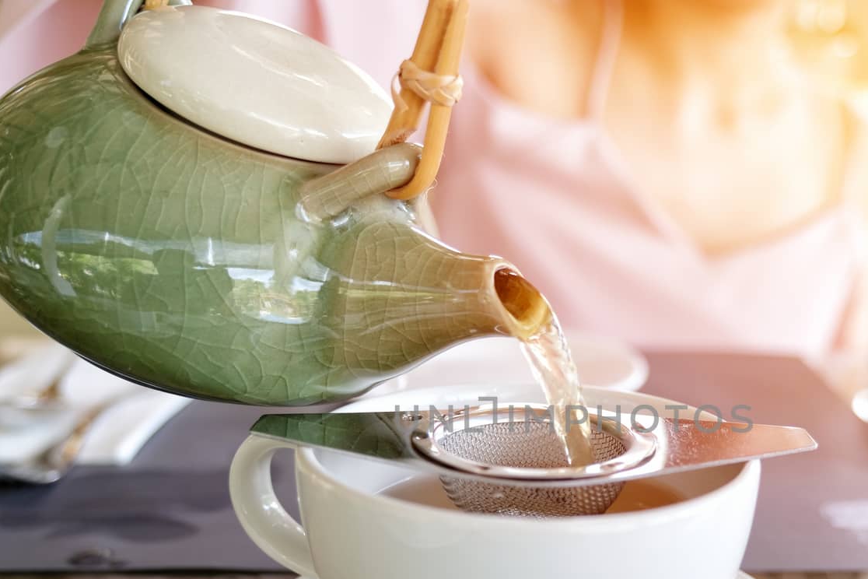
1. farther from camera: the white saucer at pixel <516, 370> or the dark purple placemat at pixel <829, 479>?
the white saucer
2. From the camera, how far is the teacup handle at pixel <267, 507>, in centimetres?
approx. 36.9 cm
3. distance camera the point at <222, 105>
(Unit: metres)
approx. 0.338 m
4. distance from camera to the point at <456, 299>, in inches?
approx. 13.3 in
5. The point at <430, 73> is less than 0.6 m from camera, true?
yes
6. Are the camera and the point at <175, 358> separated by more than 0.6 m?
no
